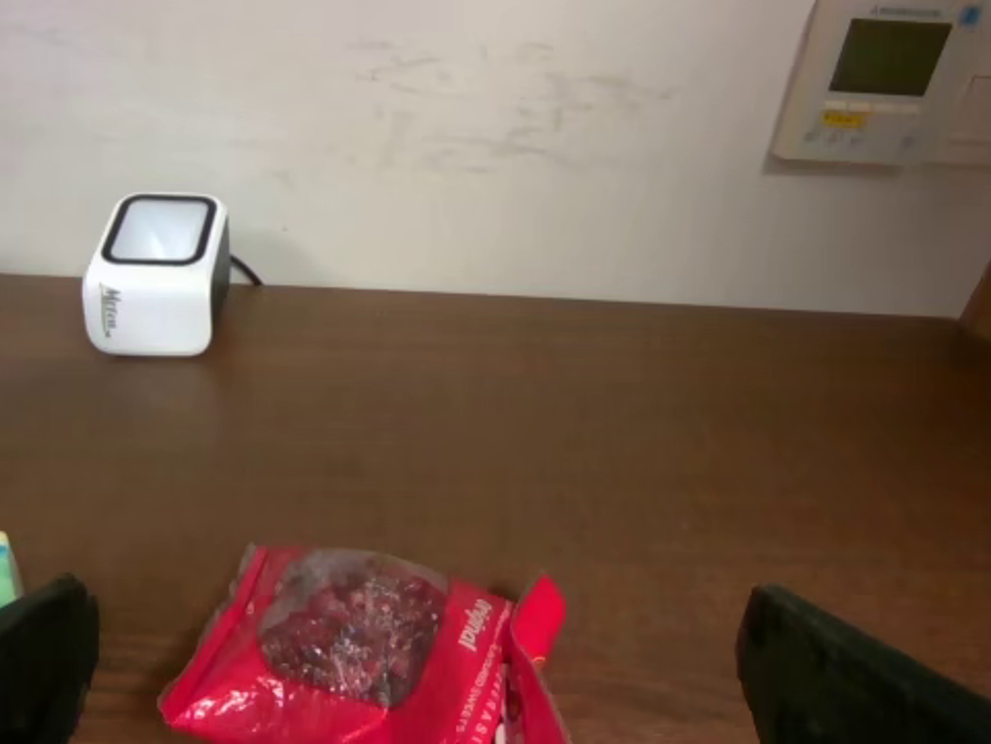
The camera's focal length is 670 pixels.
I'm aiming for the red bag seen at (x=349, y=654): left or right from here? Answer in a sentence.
Measured against the claw, the red bag seen at (x=349, y=654) lies left.

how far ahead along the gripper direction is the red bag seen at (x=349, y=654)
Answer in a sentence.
The axial distance from the jaws to the red bag seen at (x=349, y=654) is 108 mm.

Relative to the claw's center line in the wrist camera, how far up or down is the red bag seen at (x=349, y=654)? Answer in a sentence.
In the gripper frame, the vertical correction needed to align with the red bag seen at (x=349, y=654) is 126 mm down.

